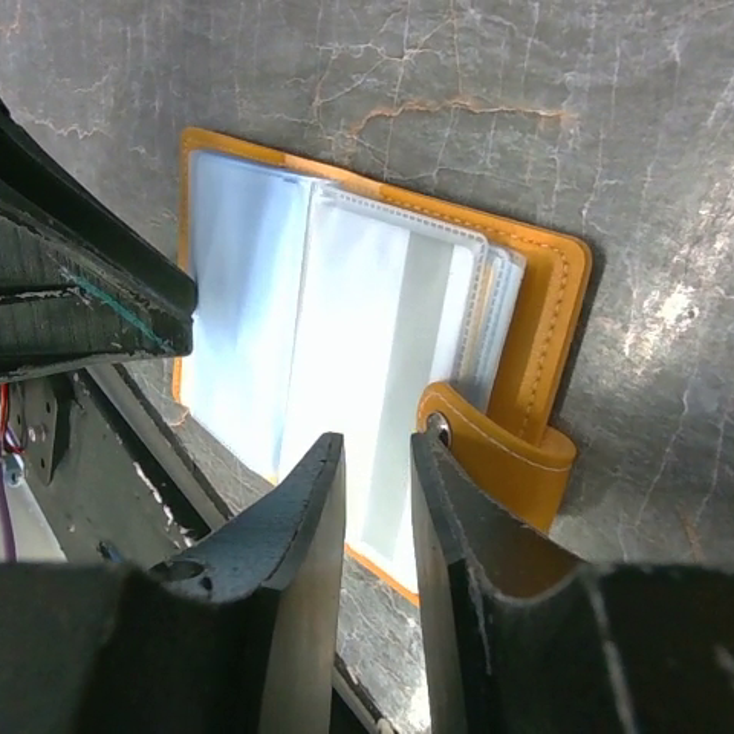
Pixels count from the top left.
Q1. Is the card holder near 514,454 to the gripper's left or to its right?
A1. Right.

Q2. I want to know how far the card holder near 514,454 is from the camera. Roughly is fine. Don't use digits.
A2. Fourteen centimetres.

